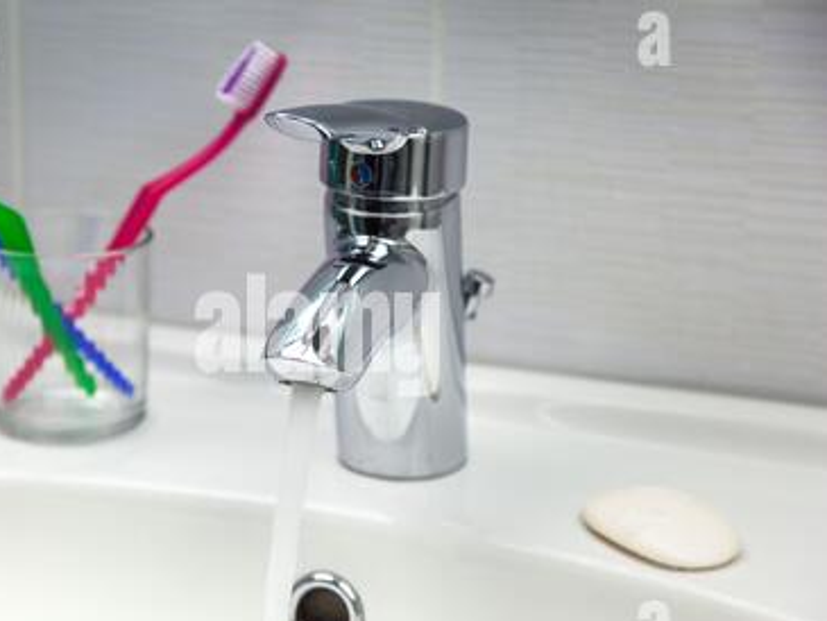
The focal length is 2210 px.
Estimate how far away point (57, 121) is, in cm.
98.9
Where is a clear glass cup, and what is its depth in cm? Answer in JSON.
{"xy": [103, 322], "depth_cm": 93.9}
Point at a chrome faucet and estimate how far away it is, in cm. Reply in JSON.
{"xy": [388, 286], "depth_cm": 81.2}
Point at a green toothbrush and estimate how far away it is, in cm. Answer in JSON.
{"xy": [5, 220], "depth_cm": 90.4}
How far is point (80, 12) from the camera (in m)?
0.96
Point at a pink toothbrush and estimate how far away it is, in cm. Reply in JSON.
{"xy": [139, 214], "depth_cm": 92.1}
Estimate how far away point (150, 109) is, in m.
0.97
